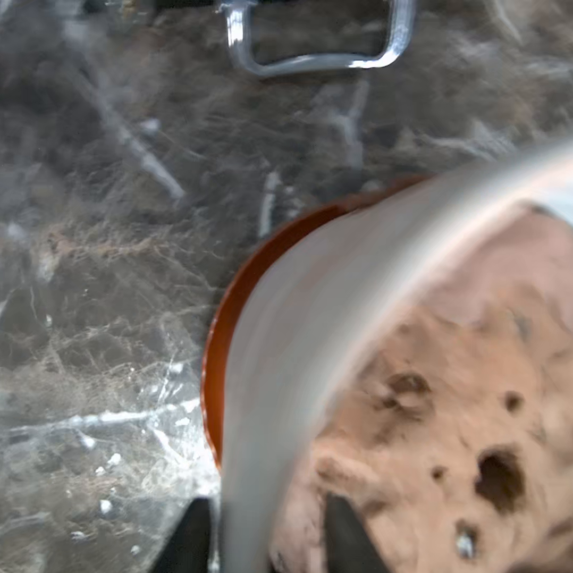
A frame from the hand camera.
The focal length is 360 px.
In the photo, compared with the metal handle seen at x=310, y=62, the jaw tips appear lower.
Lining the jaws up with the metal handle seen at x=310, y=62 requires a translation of 0.03 m to the right and 0.11 m up.
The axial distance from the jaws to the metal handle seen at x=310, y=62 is 0.19 m.
